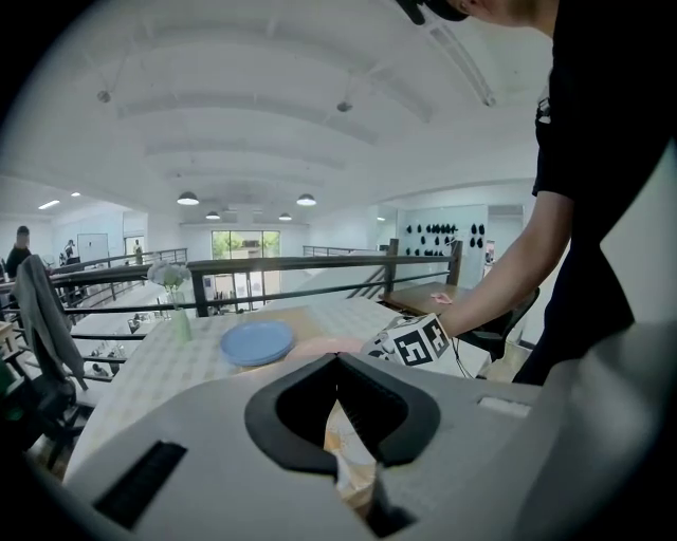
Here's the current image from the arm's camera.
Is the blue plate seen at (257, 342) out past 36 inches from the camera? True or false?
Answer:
False.
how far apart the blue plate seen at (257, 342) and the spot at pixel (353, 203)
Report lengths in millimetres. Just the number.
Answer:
4271
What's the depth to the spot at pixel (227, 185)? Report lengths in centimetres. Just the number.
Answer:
381.7
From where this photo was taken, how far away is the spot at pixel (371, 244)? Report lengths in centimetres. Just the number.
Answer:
408.7
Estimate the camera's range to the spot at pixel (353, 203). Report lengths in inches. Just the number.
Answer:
163.5
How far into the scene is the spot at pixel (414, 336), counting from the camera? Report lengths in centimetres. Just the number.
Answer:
21.5
